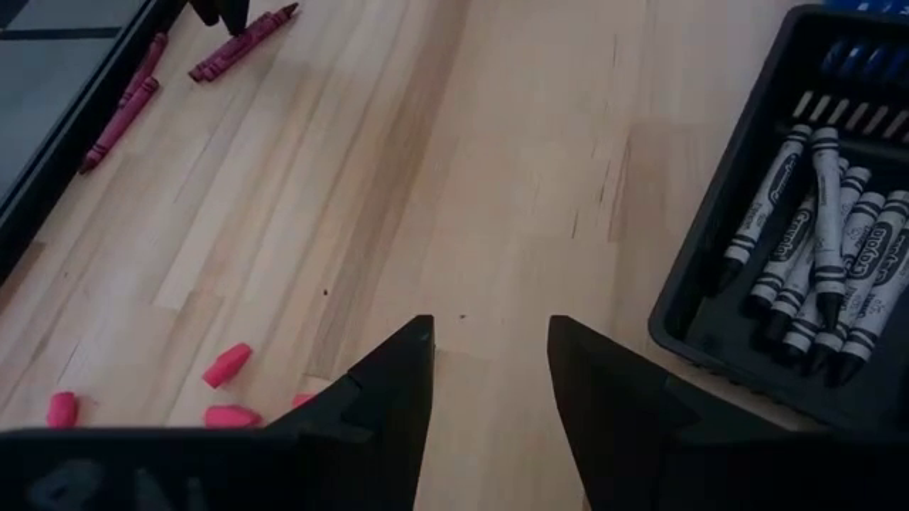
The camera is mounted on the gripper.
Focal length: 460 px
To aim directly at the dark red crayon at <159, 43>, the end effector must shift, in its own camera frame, up.
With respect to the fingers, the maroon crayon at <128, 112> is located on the left.
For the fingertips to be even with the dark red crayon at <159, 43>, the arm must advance 13 in.
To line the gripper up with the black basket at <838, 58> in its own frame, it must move 3 in up.
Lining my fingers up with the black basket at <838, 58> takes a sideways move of 6 in right.
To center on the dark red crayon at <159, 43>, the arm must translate left.
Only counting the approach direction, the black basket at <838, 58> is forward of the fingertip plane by 4 in.
